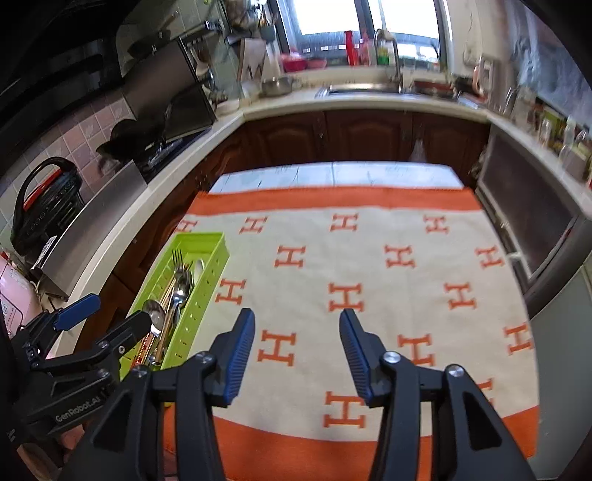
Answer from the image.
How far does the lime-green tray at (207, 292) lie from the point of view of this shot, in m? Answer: Estimated at 0.328 metres.
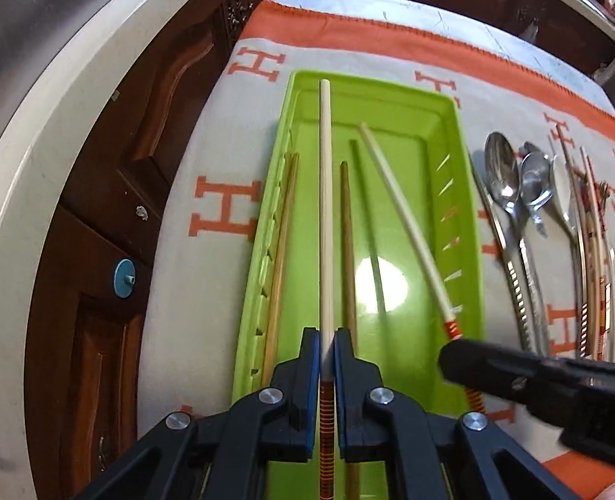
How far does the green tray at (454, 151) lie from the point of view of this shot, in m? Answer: Estimated at 0.175 metres.
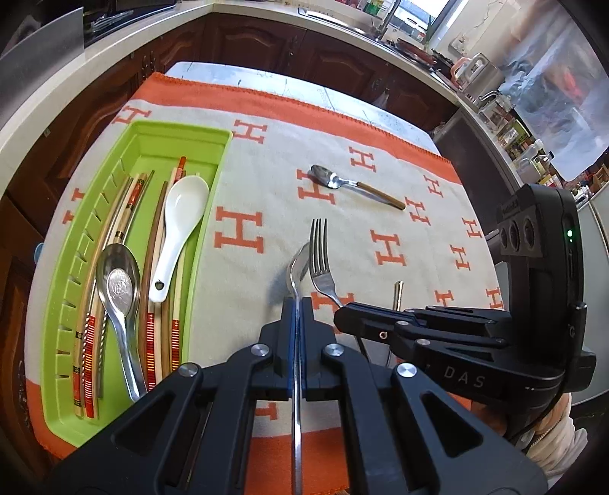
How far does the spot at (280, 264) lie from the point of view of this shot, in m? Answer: Estimated at 0.214 metres.
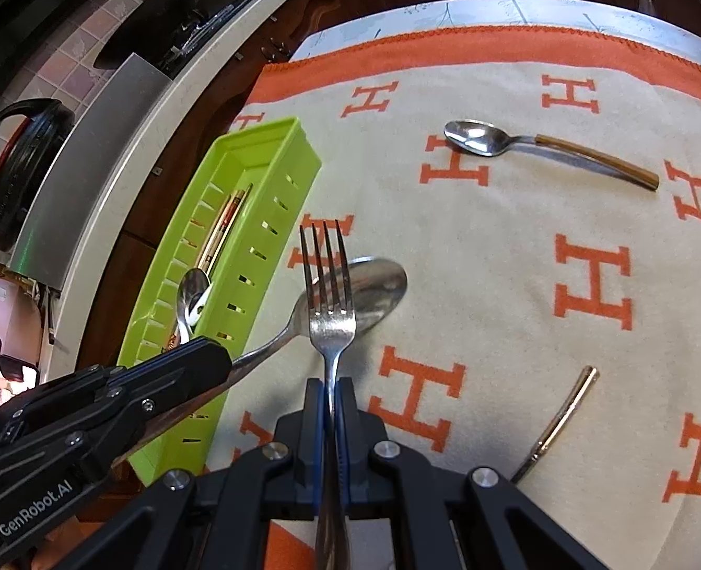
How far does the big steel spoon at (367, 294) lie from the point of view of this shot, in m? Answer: Estimated at 0.162 metres.
